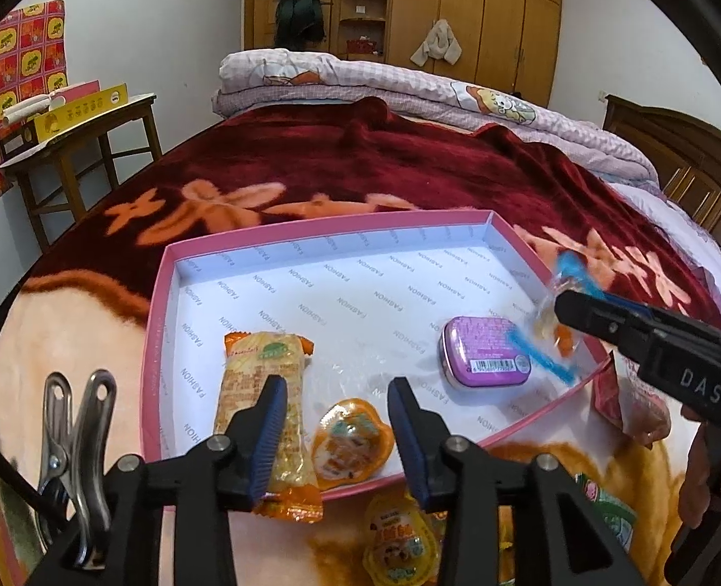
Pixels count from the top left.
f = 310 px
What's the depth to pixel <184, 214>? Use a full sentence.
Pixel <184, 214> appears at a camera distance of 0.263 metres.
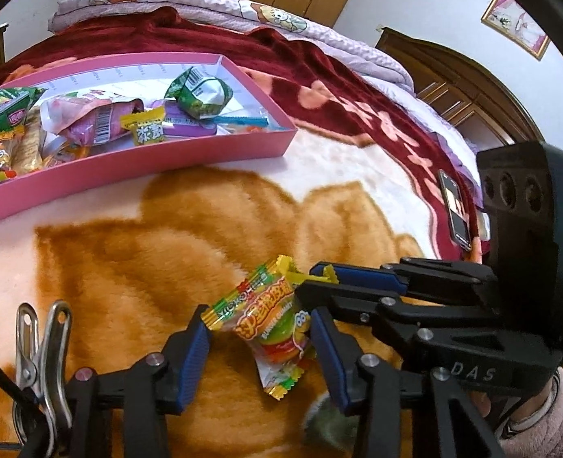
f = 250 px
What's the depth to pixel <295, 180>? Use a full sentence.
Pixel <295, 180> appears at a camera distance of 0.214 metres.
